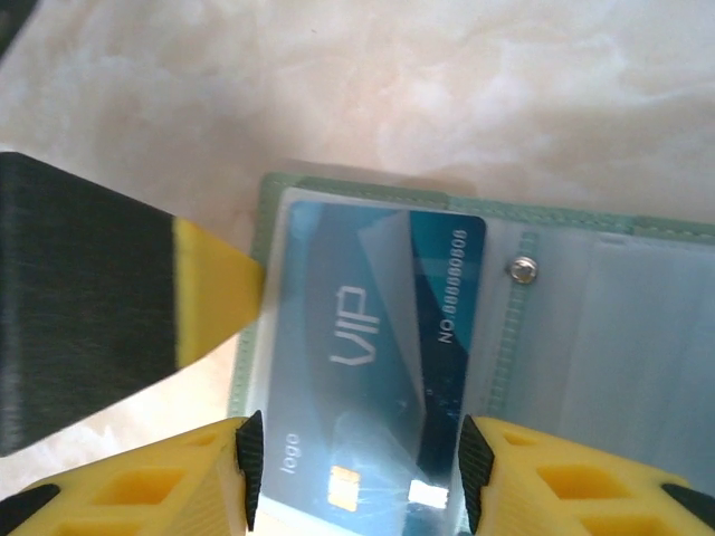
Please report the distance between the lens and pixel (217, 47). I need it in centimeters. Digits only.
15.7
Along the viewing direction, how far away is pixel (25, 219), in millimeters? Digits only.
84
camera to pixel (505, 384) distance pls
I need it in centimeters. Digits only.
11.0
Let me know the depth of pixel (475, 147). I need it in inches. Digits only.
4.5
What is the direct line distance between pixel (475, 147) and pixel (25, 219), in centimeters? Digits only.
10.2
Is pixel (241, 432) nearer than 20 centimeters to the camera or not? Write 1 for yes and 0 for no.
1
